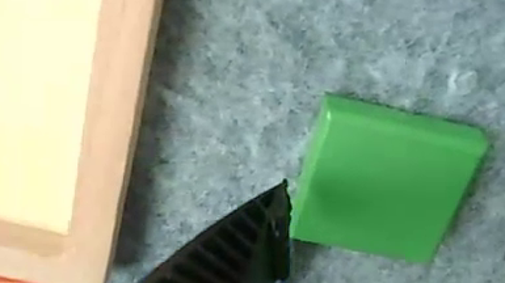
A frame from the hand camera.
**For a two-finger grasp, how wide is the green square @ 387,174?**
3.5cm

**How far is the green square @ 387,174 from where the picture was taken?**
12.5cm

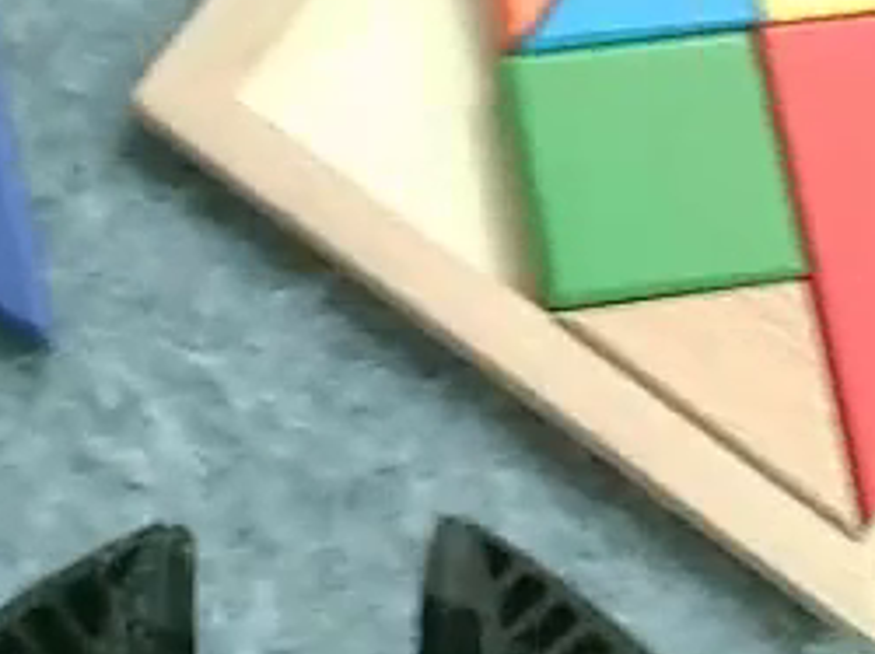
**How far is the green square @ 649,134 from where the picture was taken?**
21.4cm

